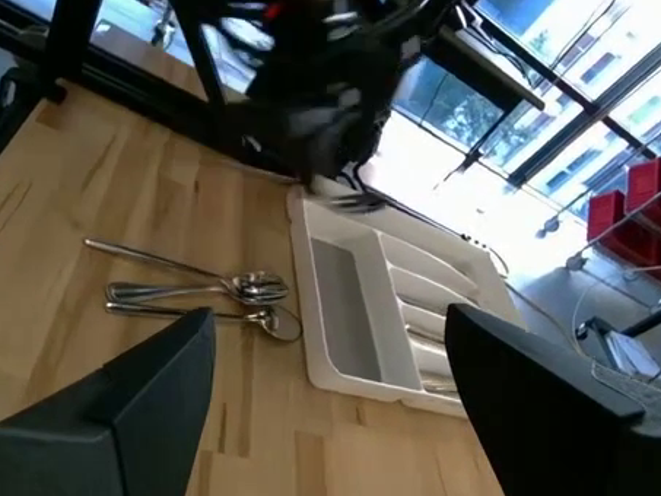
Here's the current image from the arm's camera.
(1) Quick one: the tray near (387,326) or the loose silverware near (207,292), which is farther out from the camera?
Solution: the tray
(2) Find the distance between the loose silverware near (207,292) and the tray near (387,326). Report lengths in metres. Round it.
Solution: 0.21 m
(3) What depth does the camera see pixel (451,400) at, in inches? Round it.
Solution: 20 in
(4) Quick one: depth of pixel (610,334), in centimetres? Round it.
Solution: 292 cm
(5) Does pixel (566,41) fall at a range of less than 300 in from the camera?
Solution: yes
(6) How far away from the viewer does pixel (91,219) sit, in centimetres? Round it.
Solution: 43 cm
